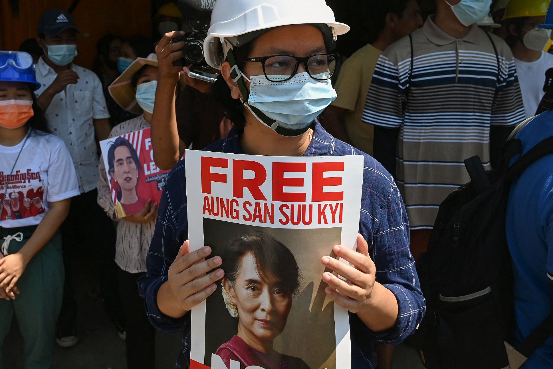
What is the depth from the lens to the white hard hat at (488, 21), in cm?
479.7
